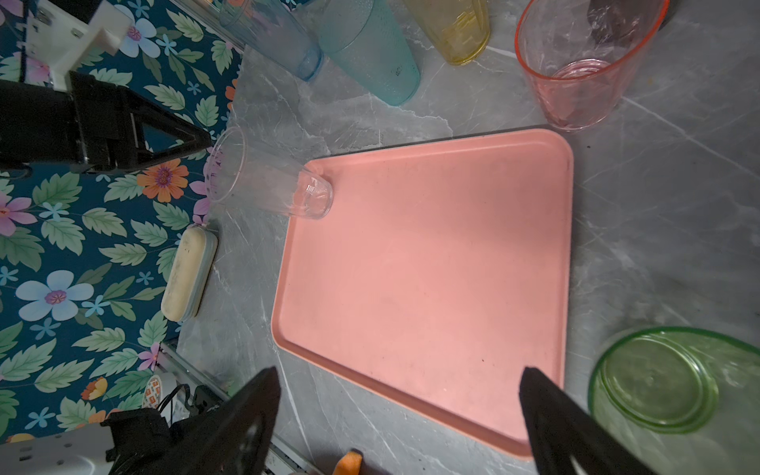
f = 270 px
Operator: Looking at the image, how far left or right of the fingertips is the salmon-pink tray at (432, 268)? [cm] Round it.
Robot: Approximately 4 cm right.
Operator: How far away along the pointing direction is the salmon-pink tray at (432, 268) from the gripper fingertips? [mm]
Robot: Around 186 mm to go.
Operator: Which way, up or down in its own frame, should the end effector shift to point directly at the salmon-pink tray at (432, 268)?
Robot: The gripper should go down.
